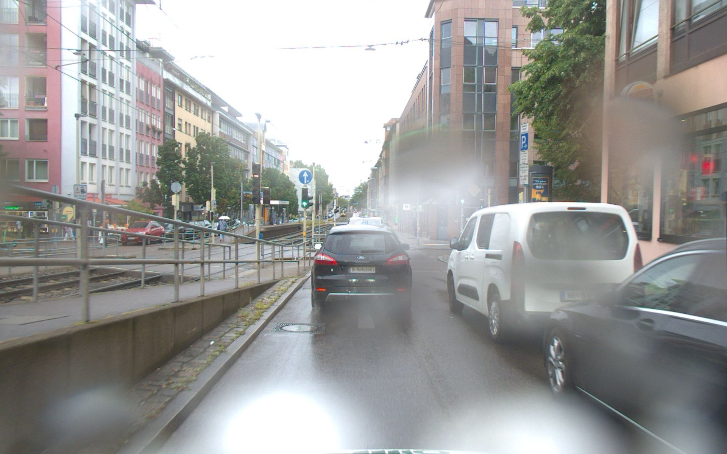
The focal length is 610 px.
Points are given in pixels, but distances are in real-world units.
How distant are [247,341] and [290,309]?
3.03 metres

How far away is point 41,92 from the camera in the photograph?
47097mm

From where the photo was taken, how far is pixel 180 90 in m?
71.4

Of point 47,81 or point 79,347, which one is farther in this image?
point 47,81

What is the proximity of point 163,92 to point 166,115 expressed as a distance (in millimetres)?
2823

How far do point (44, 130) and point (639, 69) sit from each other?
44276mm

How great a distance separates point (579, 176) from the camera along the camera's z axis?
3753 centimetres

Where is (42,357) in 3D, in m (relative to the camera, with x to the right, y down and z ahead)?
(-1.93, 0.76, 3.62)

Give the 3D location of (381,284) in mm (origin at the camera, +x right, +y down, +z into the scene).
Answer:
(192, 945, 9937)

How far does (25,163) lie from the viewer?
4488cm

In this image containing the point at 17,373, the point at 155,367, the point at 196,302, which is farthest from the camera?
the point at 196,302

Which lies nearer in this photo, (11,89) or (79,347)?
(79,347)

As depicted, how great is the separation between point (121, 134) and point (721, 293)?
5682cm

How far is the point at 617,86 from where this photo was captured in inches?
543

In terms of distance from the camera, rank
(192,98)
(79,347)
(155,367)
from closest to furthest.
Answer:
(79,347) < (155,367) < (192,98)

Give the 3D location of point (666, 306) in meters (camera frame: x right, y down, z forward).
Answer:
(1.88, 0.50, 3.87)

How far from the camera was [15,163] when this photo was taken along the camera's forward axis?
4564 centimetres

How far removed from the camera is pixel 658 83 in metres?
11.7

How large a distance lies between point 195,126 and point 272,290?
234ft

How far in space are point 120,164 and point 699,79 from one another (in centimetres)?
5110

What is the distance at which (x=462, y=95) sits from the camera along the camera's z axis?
4537 centimetres

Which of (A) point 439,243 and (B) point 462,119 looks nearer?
(A) point 439,243

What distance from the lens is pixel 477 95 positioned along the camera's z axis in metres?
45.5
